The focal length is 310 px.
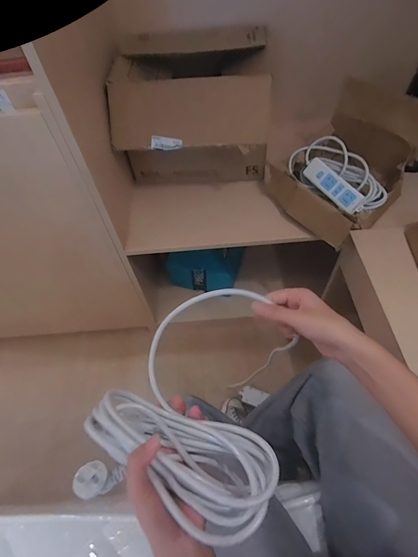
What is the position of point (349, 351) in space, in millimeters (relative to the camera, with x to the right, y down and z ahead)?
(160, 83, 359)

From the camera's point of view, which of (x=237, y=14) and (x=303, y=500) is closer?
(x=303, y=500)

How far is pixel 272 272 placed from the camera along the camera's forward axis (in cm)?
122.9

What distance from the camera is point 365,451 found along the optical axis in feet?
1.520

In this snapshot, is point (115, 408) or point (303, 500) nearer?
point (115, 408)

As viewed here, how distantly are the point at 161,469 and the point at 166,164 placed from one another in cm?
79.5

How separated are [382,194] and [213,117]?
0.458 meters

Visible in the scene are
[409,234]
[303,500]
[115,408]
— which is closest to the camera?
[115,408]

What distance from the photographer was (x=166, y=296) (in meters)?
1.169

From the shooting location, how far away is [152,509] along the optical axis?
11.78 inches

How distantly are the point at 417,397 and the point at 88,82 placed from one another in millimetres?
1036

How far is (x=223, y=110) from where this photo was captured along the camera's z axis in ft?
2.540

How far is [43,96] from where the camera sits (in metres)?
0.499

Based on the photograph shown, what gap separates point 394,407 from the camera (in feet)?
1.138

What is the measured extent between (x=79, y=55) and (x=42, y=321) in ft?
2.798

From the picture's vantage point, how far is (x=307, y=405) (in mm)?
567

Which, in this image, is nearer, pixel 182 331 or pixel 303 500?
pixel 303 500

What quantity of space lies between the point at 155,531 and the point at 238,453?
0.104 metres

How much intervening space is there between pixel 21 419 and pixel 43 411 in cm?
6.9

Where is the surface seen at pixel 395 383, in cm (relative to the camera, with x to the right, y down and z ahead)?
(20.1, 11.3, 33.8)

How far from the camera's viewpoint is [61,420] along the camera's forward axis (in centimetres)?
105.3

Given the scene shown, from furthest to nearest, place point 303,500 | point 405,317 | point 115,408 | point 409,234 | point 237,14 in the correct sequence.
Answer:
point 237,14 > point 409,234 > point 405,317 > point 303,500 > point 115,408

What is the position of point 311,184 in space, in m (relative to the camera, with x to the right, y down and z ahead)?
(0.266, -0.244, 0.818)
